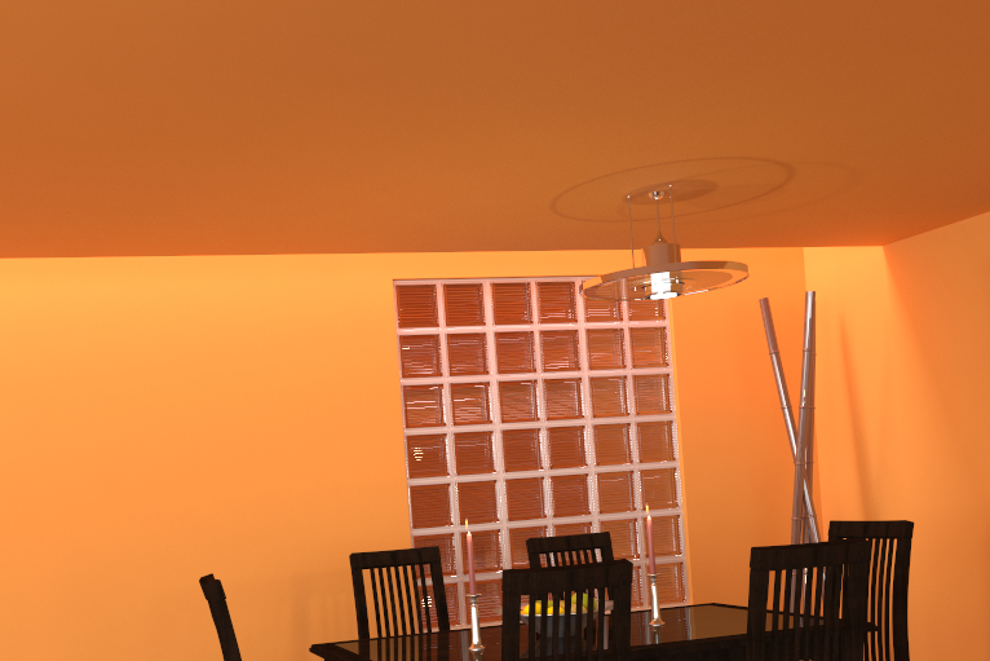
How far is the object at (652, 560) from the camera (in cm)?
303.1
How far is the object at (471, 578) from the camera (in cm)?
281.1
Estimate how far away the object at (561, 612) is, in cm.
295.7
